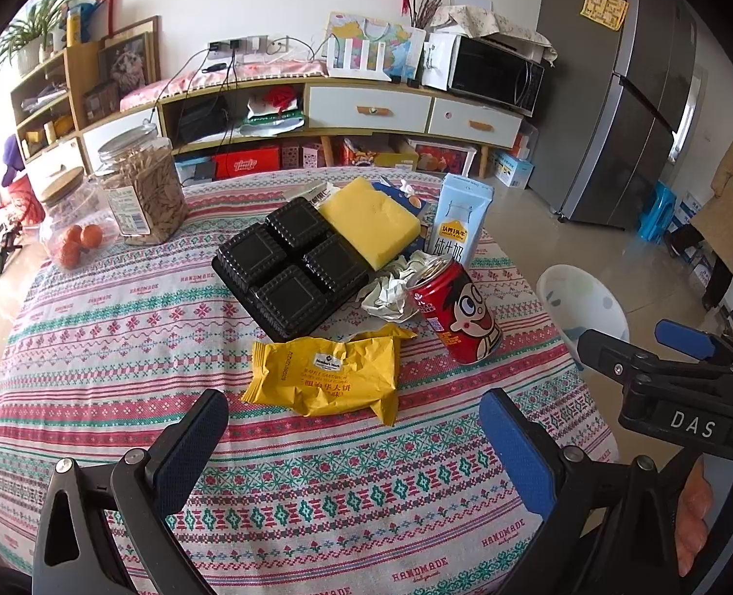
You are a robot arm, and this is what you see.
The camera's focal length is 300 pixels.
Need the closer of the black plastic tray @ (287, 265) and the spot at pixel (150, 246) to the camera. Use a full sentence.
Answer: Comparing the black plastic tray @ (287, 265) and the spot at pixel (150, 246), the smaller distance from the camera belongs to the black plastic tray @ (287, 265).
Point to a patterned tablecloth, then give the depth in millimetres.
Answer: (122, 347), 240 millimeters
If I'm looking through this camera, how far away is the yellow sponge @ (371, 221), in millimetres? A rough figure will do. Use a full sentence.
Answer: From the look of it, the yellow sponge @ (371, 221) is 298 millimeters from the camera.
Now find how far the spot at pixel (551, 457) is from the spot at pixel (554, 224). I need it in millimetres. A rough figure will do. Use a full sentence.
Answer: The straight-line distance between the spot at pixel (554, 224) and the spot at pixel (551, 457) is 1598 millimeters.
How distant is the light blue milk carton @ (458, 221) from the spot at pixel (130, 277), in millimetres? A rough figure will do. Use a full sentence.
Answer: The Euclidean distance from the spot at pixel (130, 277) to the light blue milk carton @ (458, 221) measures 412 millimeters.
Between the spot at pixel (271, 254) and the spot at pixel (363, 520), which is nearer the lens? Use a full sentence.
Answer: When the spot at pixel (363, 520) and the spot at pixel (271, 254) are compared by distance to the camera, the closer is the spot at pixel (363, 520).
